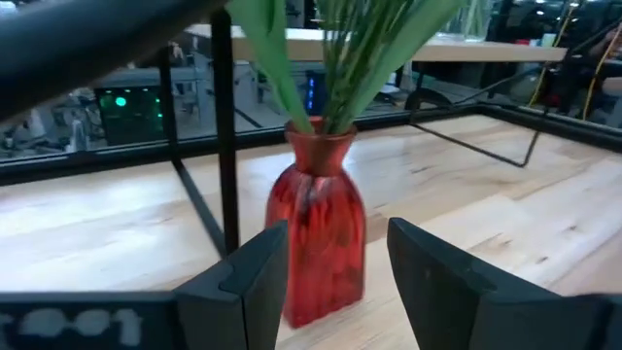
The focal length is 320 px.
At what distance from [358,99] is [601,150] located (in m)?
0.58

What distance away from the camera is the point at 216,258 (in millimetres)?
226

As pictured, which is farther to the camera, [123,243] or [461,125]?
[461,125]

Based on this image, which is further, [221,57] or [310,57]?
[310,57]

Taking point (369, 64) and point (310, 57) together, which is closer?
point (369, 64)

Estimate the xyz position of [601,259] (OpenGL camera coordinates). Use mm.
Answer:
(235, -66, -254)

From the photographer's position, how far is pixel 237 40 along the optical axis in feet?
0.54

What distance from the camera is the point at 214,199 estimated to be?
0.975ft

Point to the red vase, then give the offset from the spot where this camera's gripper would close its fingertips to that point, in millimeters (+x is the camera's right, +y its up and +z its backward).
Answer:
(321,233), offset (-6, -10, -54)

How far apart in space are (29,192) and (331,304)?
0.29 m

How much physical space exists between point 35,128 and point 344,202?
3117mm

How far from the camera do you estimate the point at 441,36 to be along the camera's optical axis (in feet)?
1.19

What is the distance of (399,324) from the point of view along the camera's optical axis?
0.19 m

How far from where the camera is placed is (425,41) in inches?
5.05

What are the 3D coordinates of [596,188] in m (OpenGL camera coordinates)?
(0.340, -0.012, -0.374)

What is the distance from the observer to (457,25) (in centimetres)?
35.4

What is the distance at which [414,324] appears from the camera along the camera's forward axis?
0.09 metres

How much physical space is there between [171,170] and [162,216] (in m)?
0.09
